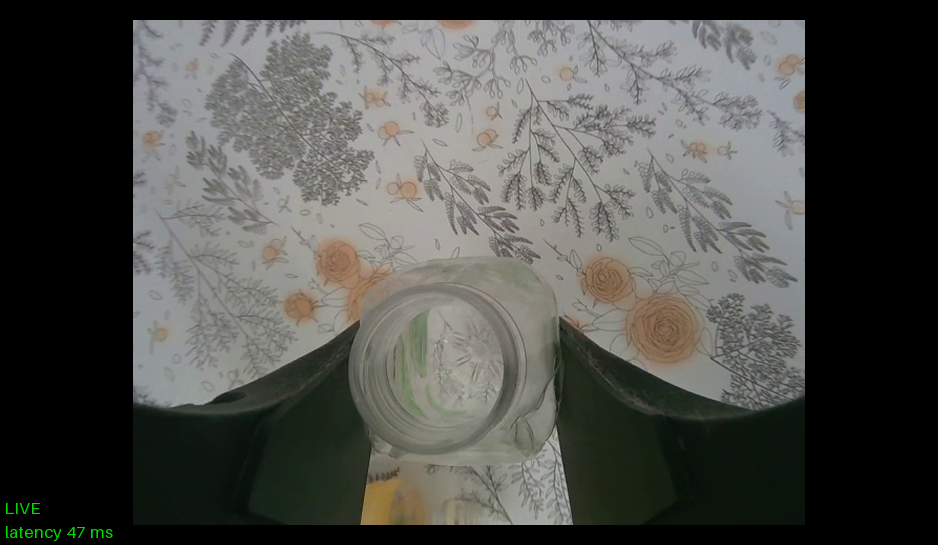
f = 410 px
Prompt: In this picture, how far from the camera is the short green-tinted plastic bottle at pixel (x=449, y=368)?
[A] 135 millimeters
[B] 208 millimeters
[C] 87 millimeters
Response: A

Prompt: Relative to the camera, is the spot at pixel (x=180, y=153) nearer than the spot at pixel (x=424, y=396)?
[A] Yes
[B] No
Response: B

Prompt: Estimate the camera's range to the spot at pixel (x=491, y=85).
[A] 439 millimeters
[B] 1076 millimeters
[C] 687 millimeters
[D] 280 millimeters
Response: D

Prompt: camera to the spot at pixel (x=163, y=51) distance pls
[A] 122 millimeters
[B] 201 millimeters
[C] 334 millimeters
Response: C

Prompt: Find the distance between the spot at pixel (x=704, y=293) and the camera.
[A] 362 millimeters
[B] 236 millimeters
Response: B

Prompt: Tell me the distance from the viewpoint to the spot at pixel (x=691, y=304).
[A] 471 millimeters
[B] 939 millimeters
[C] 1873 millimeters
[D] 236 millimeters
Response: D

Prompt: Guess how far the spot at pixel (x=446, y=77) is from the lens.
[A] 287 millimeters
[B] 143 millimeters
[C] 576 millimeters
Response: A

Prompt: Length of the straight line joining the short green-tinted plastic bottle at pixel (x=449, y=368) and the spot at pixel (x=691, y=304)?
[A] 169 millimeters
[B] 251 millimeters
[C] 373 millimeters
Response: A

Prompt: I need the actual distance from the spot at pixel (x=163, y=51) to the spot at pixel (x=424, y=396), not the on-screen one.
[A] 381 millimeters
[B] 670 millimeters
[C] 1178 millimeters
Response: A

